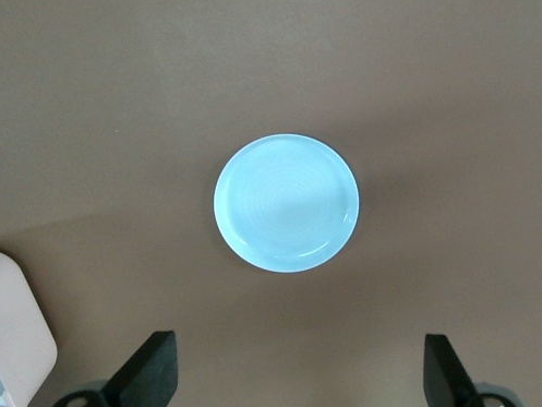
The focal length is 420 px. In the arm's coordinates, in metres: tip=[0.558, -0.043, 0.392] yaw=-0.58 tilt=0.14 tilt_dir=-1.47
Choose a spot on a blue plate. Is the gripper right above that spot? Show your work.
Blue plate: at (285, 193)
Going straight down, the gripper lands at: (293, 168)
Error right in the picture ≈ -0.012 m
Error up in the picture ≈ -0.032 m
Picture right, in the arm's axes = (cos(yaw), sin(yaw)) = (cos(-0.58), sin(-0.58)) = (0.836, -0.548)
Picture up, in the arm's axes = (-sin(yaw), cos(yaw)) = (0.548, 0.836)
Move = error right * picture right + error up * picture up = -0.012 * (0.836, -0.548) + (-0.032) * (0.548, 0.836) = (-0.028, -0.020) m
New position = tip + move = (0.558, -0.043) + (-0.028, -0.020) = (0.530, -0.063) m
Distance to move = sqrt((-0.028)^2 + (-0.020)^2) = 0.034 m
Lined up (within 0.02 m)? 0.034 >= 0.02, so no
